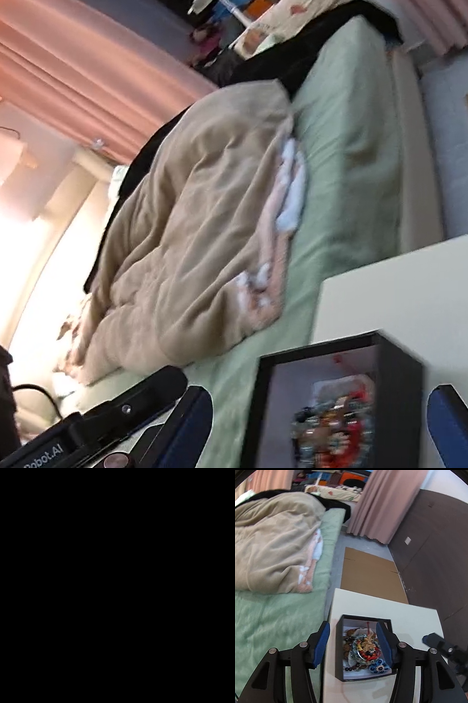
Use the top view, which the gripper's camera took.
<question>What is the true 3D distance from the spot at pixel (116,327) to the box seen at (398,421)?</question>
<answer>66.6 cm</answer>
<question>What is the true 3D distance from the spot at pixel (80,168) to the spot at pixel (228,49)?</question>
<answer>133.6 cm</answer>
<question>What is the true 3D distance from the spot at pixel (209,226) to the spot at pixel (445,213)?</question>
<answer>63.9 cm</answer>
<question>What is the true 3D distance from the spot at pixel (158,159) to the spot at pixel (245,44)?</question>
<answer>116.7 cm</answer>
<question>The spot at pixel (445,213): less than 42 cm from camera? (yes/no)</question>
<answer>no</answer>
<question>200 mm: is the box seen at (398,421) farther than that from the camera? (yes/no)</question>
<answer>no</answer>
